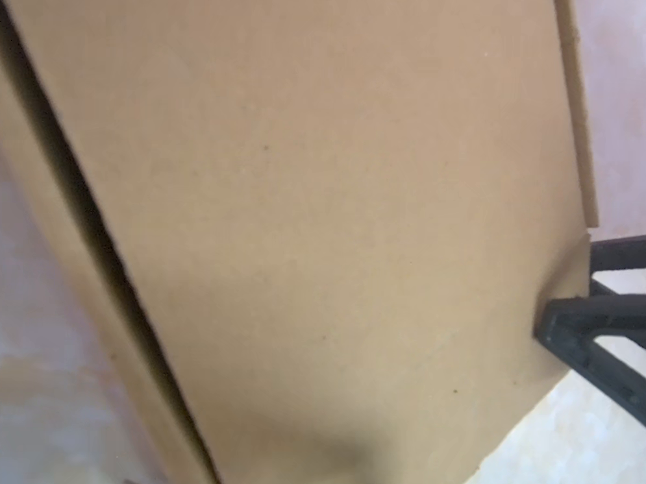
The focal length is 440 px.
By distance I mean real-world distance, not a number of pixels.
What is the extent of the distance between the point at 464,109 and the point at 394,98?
0.96 inches

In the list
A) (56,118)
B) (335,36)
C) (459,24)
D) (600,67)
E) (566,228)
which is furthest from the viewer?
(600,67)

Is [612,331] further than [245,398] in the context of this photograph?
Yes

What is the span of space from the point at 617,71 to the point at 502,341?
224mm

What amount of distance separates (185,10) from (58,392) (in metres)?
0.091

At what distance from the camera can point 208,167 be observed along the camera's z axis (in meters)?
0.077

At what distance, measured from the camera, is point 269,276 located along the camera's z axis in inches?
3.26

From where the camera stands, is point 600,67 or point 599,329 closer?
point 599,329

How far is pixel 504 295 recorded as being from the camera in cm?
12.7

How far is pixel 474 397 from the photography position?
0.119m

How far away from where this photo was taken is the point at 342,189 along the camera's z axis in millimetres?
93

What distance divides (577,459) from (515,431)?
0.071m

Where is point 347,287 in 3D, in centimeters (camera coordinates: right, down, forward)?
(0.5, 1.0, 9.3)

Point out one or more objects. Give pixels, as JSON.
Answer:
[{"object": "side wall", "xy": [62, 181]}]

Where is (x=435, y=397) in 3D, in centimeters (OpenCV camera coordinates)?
(2.9, 3.8, 11.0)

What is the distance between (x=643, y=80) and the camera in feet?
0.958

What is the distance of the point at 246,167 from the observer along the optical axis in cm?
8.1

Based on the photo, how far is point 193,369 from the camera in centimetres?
7.4
